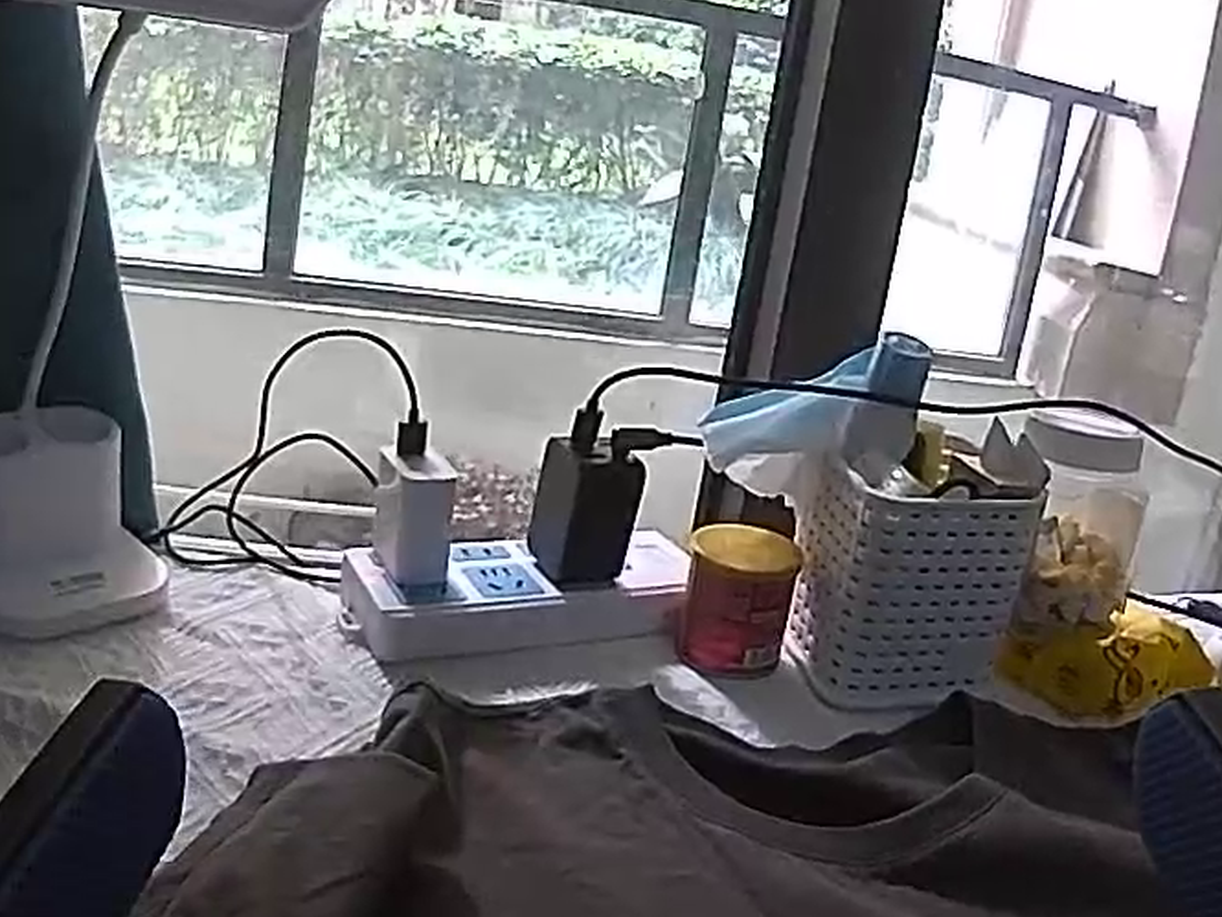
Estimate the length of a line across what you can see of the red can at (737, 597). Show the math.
Actual size ~ 7.4 cm
Edge pixels: (726, 675), (749, 526)
Apparent size = sqrt((749 - 726)**2 + (675 - 526)**2) = 151 px
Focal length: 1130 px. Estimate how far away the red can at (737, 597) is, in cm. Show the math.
Distance = focal length * actual size / apparent size = 1130 * 7.4 / 151 = 55.4 cm
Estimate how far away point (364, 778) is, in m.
0.363
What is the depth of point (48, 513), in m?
0.469
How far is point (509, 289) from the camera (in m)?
2.110
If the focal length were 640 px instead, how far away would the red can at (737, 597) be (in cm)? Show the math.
Distance = focal length * actual size / apparent size = 640 * 7.4 / 151 = 31.4 cm
